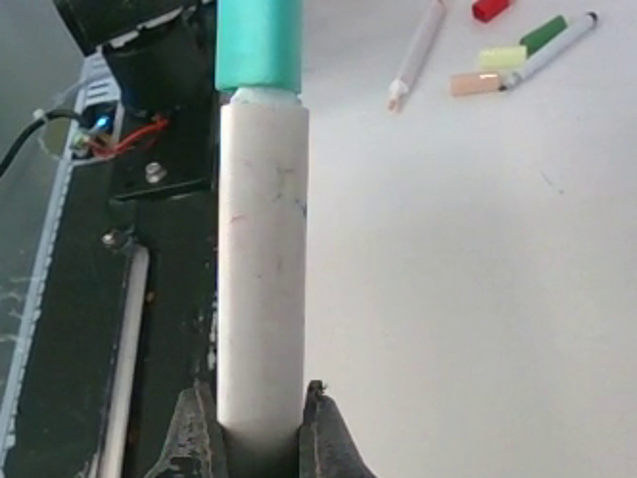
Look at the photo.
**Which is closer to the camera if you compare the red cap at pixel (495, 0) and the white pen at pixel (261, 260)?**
the white pen

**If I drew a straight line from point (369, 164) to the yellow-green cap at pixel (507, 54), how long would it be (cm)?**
11.7 centimetres

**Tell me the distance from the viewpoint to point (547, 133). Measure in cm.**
50.8 centimetres

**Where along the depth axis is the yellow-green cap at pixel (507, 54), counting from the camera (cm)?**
55.2 centimetres

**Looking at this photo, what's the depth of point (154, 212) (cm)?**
54.1 centimetres

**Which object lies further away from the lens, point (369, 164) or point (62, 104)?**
point (62, 104)

